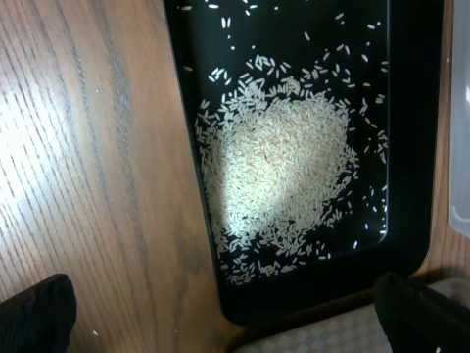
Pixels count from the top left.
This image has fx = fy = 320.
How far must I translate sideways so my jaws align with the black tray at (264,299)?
About 38 mm to the right, I think.
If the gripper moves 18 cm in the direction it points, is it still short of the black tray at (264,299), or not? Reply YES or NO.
NO
